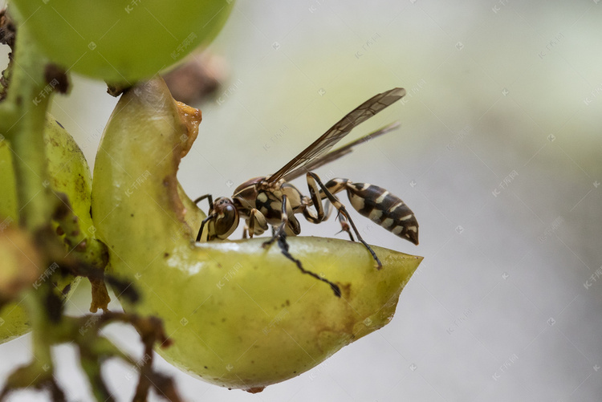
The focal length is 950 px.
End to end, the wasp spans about 20 mm.
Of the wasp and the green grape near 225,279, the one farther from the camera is the wasp.
